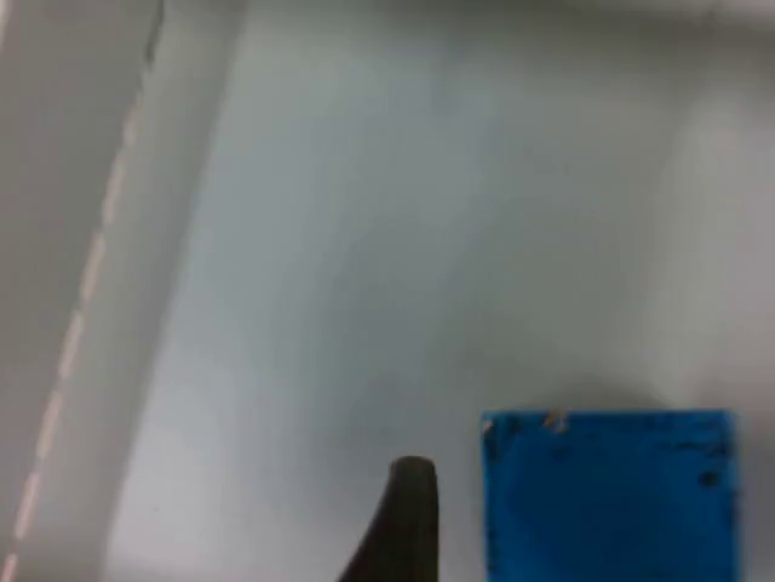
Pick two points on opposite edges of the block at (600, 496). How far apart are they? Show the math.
Physical size ≈ 5.3 cm
Edge pixels: (483, 496), (738, 496)
Apparent size = 738 − 483 = 255 px
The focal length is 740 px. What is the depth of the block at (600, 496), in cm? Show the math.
Depth = focal length × physical size ÷ apparent size = 740 × 5.3 ÷ 255 = 15.4 cm
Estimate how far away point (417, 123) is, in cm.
22.3
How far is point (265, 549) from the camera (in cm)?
20.8
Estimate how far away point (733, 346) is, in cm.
20.7
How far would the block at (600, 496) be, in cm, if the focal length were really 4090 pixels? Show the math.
Depth = focal length × physical size ÷ apparent size = 4090 × 5.3 ÷ 255 = 85.0 cm
